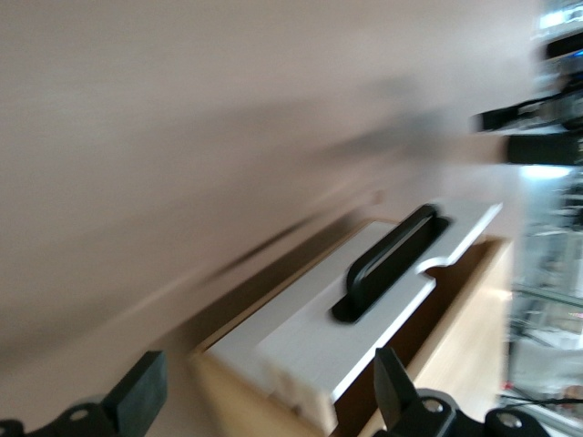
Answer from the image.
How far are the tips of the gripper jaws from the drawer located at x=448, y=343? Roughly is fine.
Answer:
Around 25 centimeters to the drawer located at x=448, y=343.
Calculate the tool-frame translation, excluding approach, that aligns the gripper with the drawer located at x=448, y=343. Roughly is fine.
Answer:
The gripper should go 16 centimeters to the right and 7 centimeters down.
